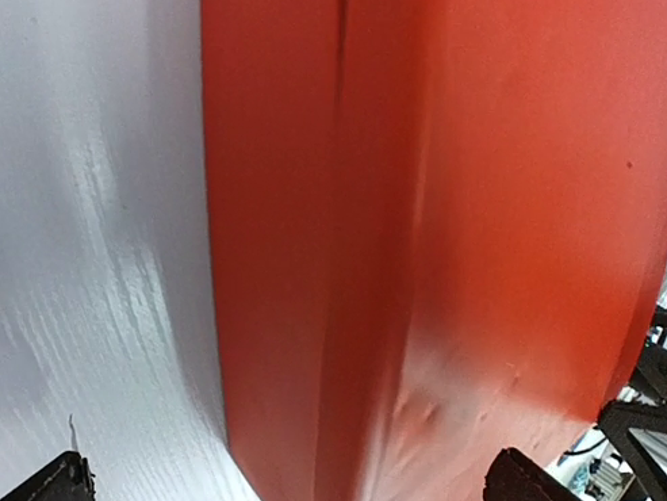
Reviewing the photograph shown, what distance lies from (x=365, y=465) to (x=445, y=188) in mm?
55

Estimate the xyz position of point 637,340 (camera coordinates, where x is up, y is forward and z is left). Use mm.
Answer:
(-41, 180, -142)

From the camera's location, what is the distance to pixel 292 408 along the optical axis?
0.326 ft

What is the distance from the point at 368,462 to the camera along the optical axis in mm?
84

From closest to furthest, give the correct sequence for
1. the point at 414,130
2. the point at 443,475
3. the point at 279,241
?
the point at 414,130 → the point at 279,241 → the point at 443,475

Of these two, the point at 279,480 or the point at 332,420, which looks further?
the point at 279,480

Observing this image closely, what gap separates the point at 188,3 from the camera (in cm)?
8.6

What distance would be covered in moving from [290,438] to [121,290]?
54mm

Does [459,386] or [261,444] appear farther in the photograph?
[261,444]

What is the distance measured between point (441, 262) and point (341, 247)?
16 mm

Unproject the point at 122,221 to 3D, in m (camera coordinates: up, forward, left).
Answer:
(0.007, 0.095, 0.047)

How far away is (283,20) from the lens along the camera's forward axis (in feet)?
0.223

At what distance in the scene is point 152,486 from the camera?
0.131 metres

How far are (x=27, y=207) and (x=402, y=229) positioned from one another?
0.248 feet

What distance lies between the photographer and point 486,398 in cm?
10.1

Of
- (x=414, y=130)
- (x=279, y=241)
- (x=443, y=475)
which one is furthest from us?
(x=443, y=475)

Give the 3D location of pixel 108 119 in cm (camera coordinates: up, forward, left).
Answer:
(2.7, 8.5, 4.6)

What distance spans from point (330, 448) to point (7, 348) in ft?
0.257

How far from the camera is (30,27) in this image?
0.224 feet

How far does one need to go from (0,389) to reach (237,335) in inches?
2.51

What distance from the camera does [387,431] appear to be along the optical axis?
0.082 metres

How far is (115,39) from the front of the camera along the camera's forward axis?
0.080 metres

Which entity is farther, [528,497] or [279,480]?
[279,480]
